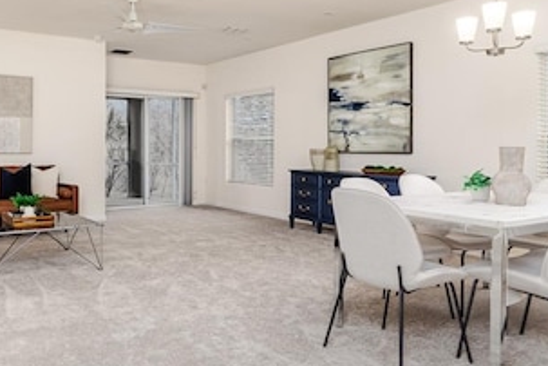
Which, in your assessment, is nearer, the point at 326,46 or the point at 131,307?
the point at 131,307

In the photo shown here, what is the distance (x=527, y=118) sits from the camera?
5.13 meters

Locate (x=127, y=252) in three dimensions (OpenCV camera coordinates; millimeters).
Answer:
(-1456, 681, 5080)

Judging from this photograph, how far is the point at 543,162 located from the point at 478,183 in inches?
84.3

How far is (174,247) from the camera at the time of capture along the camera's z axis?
5451 mm

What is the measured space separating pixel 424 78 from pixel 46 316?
14.7 feet

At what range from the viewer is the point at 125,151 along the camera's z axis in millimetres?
8761

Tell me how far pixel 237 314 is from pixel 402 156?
3452 millimetres

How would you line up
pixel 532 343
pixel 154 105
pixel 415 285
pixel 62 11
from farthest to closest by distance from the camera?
1. pixel 154 105
2. pixel 62 11
3. pixel 532 343
4. pixel 415 285

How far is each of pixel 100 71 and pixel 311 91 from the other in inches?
115

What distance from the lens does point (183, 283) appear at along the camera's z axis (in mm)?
4062

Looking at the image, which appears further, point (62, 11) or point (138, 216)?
point (138, 216)

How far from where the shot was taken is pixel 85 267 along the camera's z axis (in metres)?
4.37

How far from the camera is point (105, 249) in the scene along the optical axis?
522cm

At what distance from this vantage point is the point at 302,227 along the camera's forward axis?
7.11 m

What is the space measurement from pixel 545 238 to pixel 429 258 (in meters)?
1.01

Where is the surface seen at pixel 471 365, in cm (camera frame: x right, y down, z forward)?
(93, 88, 281)

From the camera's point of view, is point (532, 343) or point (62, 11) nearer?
point (532, 343)

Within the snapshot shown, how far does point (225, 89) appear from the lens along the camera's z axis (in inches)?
343

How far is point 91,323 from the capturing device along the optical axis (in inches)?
120

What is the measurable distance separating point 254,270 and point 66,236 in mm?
2284

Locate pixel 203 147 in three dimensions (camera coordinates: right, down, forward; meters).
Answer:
(-1.28, -0.63, 9.21)

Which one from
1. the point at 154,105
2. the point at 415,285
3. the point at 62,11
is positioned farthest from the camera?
the point at 154,105
